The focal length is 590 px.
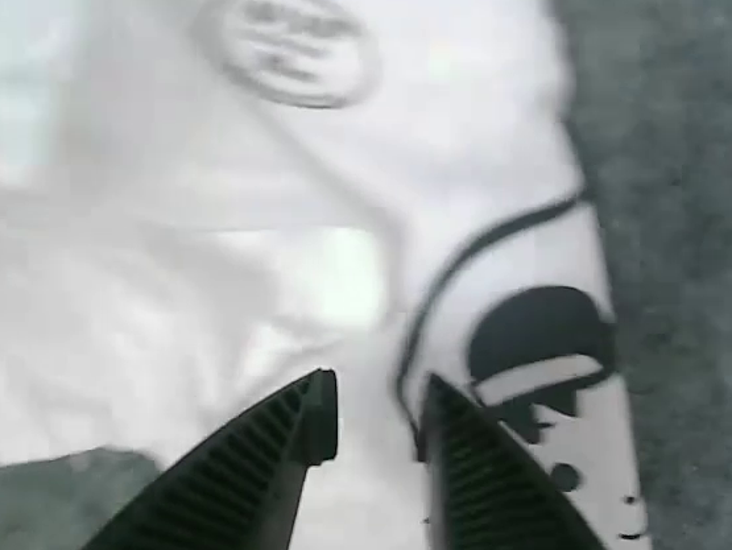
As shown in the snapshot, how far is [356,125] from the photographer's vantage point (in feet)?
0.47

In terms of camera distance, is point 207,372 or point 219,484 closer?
point 219,484

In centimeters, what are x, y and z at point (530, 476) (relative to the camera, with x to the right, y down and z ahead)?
(2.7, 3.3, 9.6)

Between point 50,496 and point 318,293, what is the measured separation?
4.08 inches

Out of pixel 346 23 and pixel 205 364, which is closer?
pixel 346 23

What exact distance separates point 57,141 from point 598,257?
0.456 ft

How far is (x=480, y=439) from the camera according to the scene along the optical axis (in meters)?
0.11

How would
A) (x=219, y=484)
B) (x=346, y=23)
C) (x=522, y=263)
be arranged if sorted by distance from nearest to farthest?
(x=219, y=484), (x=346, y=23), (x=522, y=263)

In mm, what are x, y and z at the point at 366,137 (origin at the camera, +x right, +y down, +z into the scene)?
(0, -33, 146)

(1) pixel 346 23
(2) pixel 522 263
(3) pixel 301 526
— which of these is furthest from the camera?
(3) pixel 301 526

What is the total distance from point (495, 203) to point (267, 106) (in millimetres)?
62

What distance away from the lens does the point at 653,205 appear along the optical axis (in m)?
0.16

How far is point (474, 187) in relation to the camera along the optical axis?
0.15 m

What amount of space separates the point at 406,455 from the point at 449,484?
3.42 inches

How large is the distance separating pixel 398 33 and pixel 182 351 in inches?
3.90

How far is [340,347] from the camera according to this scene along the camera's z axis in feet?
0.54

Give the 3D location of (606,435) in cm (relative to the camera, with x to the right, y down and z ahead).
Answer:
(7.3, 4.9, 17.9)

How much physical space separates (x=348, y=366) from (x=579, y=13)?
106 millimetres

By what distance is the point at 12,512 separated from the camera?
0.591 feet

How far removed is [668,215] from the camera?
0.514 ft

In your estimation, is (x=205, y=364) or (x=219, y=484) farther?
(x=205, y=364)

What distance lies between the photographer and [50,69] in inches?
5.43

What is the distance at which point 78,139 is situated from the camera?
0.14 metres
